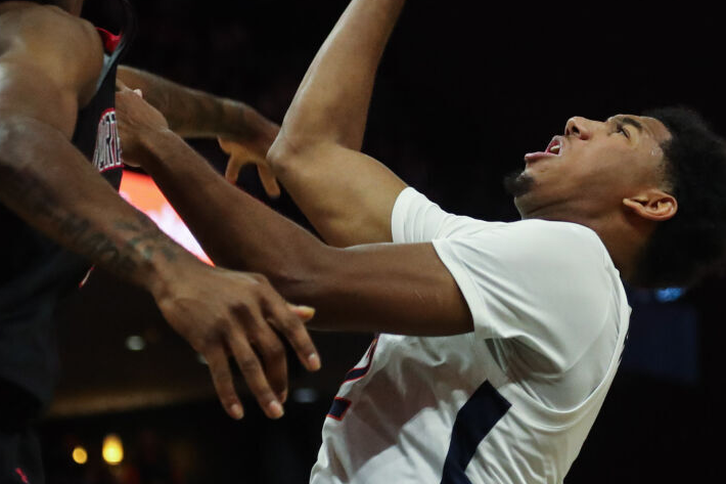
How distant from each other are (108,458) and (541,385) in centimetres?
1619

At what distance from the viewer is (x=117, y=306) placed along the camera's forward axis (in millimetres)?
15177

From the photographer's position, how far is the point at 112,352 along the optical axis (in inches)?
669

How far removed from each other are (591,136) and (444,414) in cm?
68

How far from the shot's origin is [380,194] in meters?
3.83

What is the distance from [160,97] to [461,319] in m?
0.80

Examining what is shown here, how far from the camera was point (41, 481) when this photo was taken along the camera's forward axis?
315 centimetres

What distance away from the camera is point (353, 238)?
385 cm

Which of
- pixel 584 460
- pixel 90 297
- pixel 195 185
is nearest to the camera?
pixel 195 185

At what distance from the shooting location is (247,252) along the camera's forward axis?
324 centimetres

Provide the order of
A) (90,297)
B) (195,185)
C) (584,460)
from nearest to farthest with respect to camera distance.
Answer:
(195,185) < (90,297) < (584,460)

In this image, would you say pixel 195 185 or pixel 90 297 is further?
pixel 90 297

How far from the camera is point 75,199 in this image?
2.79 m

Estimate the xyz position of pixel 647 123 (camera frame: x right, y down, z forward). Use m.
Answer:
(0.51, -0.21, 3.94)

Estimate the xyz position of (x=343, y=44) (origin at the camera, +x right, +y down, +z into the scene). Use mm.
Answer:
(-35, -345, 3837)

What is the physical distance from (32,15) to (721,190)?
1.42m

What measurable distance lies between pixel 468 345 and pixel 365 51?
589 millimetres

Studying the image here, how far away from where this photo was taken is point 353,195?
3.83 meters

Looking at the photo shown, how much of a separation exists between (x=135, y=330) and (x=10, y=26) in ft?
43.2

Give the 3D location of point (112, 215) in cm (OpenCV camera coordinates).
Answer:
(-32, -3, 281)

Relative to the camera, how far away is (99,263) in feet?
9.19

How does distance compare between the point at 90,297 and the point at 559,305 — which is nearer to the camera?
the point at 559,305

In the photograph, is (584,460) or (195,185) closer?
(195,185)
